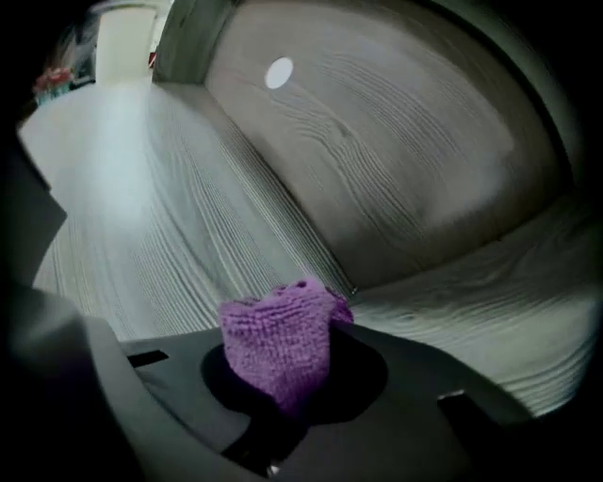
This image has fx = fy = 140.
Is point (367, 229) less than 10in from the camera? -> yep
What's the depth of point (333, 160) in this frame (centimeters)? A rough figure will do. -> 16cm
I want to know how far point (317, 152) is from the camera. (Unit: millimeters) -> 163mm
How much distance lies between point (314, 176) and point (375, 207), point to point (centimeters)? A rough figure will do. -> 9cm
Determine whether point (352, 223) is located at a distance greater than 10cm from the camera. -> yep
